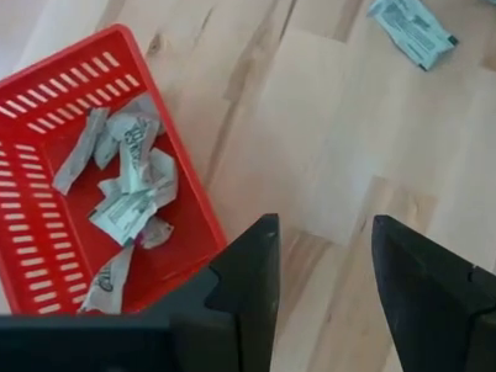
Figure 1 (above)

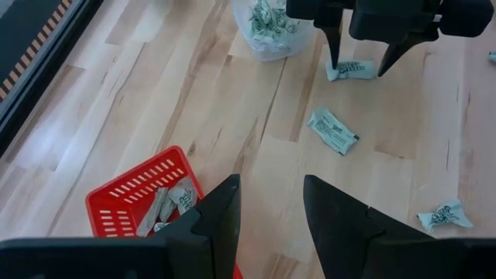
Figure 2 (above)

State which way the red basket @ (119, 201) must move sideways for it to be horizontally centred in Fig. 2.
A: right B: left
A
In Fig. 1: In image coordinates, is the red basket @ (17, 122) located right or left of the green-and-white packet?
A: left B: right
A
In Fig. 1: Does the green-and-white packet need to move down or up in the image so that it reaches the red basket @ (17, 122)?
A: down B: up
A
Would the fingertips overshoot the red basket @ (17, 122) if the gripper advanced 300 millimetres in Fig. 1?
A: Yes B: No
A
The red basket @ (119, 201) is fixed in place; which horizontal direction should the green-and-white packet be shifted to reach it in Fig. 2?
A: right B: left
B
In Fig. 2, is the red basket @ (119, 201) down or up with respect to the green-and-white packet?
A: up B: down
B
